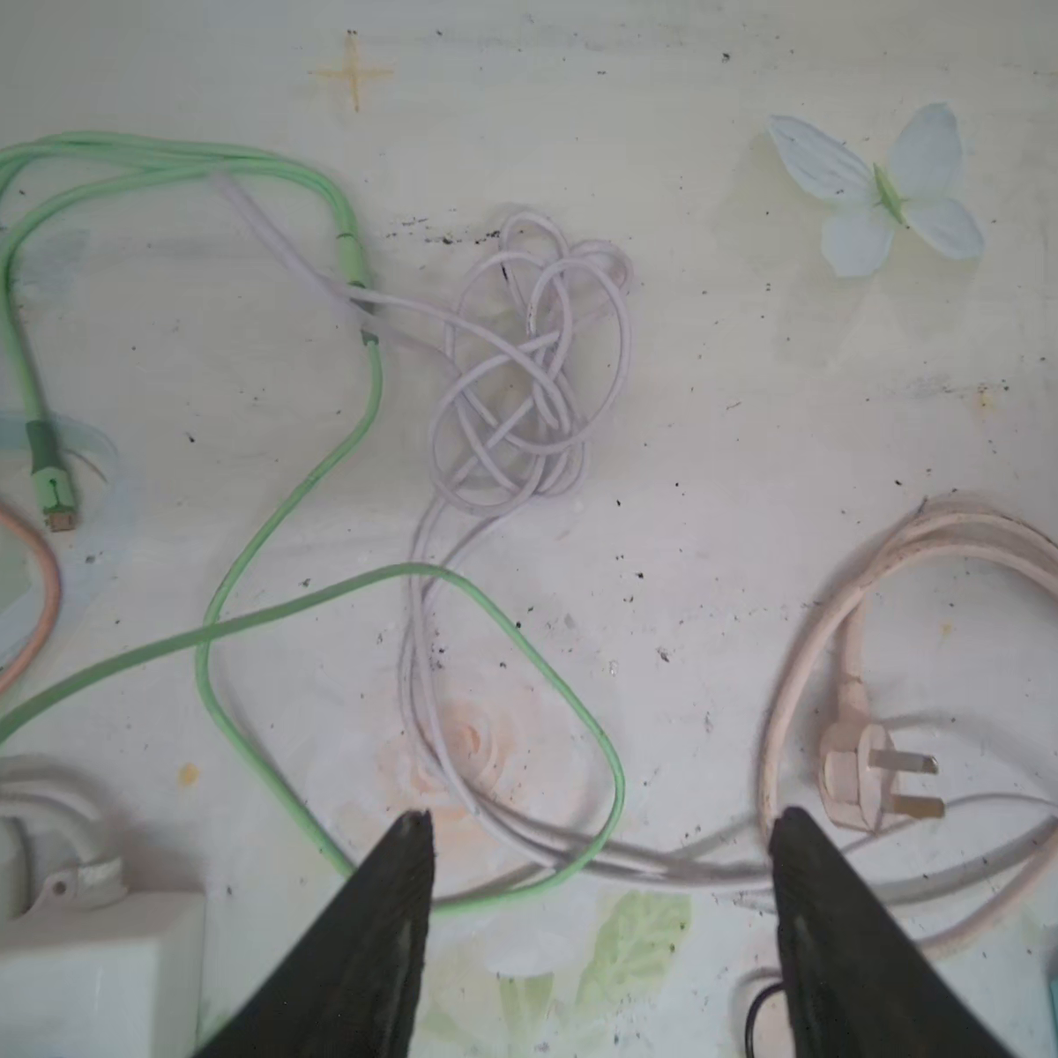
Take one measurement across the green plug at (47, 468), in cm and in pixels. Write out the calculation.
True span ≈ 3.8 cm
Edges: (34, 420), (65, 530)
Apparent span = √((65 - 34)² + (530 - 420)²) = 114 px
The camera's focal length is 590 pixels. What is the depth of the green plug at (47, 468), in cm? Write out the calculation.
Distance = focal length × true span / apparent span = 590 × 3.8 / 114 = 19.7 cm
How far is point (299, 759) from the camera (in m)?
0.210
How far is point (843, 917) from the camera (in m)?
0.071
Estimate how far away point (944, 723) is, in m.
0.251
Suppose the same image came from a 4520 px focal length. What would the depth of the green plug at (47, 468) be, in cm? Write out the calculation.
Distance = focal length × true span / apparent span = 4520 × 3.8 / 114 = 150.7 cm
